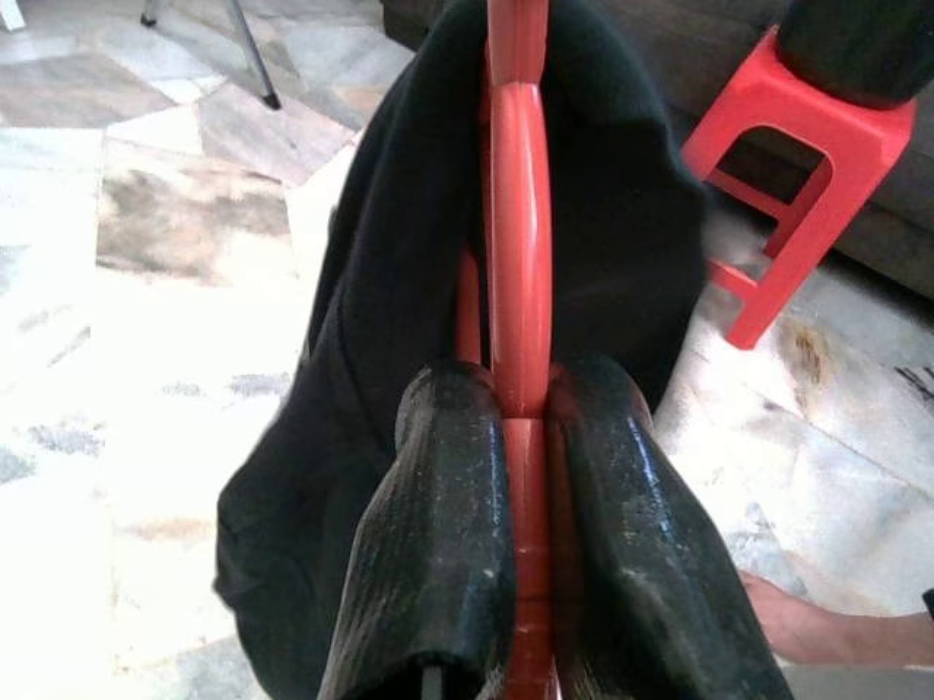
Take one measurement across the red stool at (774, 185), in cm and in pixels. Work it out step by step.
Actual size: about 28.7 cm
Opposite edges: (697, 127), (838, 234)
Apparent size = sqrt((838 - 697)^2 + (234 - 127)^2) = 177 px
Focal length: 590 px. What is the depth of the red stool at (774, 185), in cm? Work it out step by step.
Depth = focal length * actual size / apparent size = 590 * 28.7 / 177 = 95.7 cm
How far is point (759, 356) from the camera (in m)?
1.166
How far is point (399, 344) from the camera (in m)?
0.139
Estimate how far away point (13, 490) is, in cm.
70.5
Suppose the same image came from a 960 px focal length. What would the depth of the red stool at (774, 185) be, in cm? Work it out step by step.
Depth = focal length * actual size / apparent size = 960 * 28.7 / 177 = 155.7 cm
